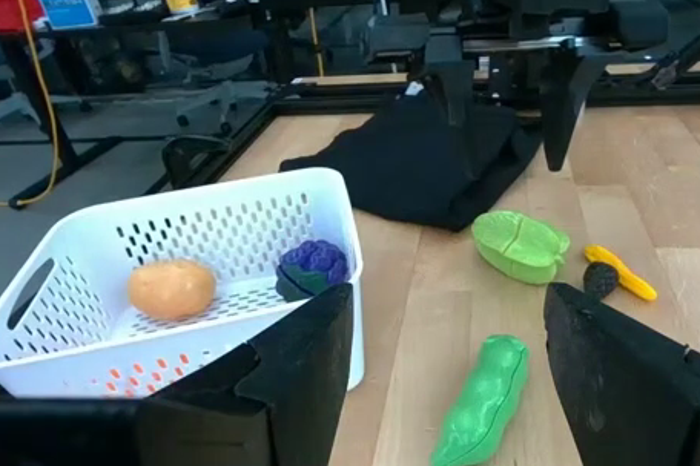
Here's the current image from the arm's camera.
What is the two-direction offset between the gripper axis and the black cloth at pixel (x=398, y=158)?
The in-plane displacement from the gripper axis to the black cloth at pixel (x=398, y=158) amounts to 1.9 cm to the left and 6.4 cm down.
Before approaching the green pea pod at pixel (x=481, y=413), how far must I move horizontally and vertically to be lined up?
The move is 2.8 cm to the right and 12.1 cm down.
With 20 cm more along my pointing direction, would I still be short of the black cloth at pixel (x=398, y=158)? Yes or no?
Yes
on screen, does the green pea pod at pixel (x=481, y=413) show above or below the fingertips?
The green pea pod at pixel (x=481, y=413) appears below the fingertips in the picture.
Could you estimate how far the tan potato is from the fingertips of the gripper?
The tan potato is 29.0 cm away.
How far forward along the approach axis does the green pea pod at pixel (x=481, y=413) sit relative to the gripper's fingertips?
The green pea pod at pixel (x=481, y=413) is 10.4 cm ahead.
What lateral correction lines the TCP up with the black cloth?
1.9 cm to the left or so.
